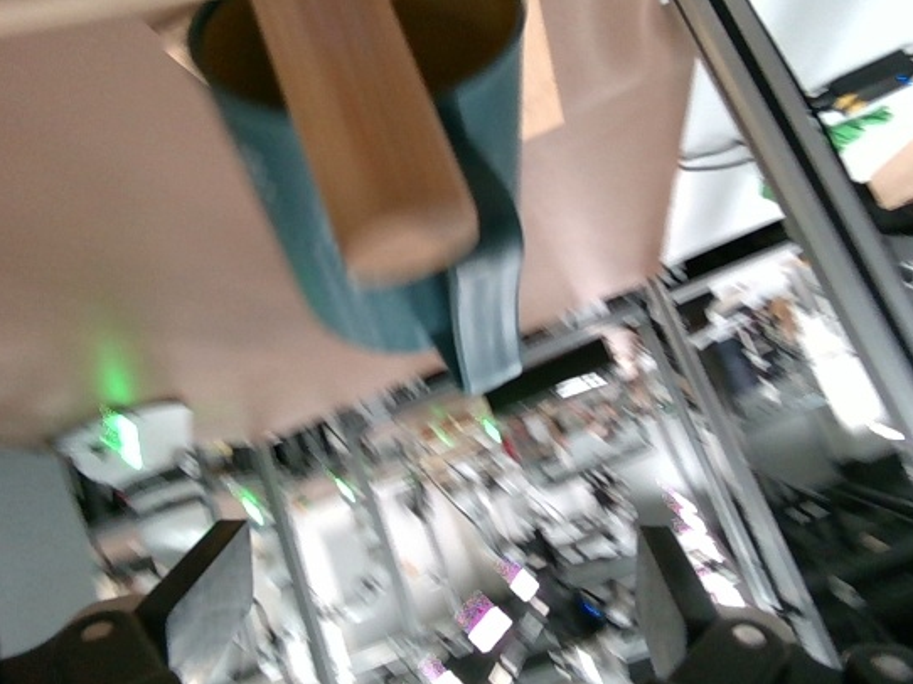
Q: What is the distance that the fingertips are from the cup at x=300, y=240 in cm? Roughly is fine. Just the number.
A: 9
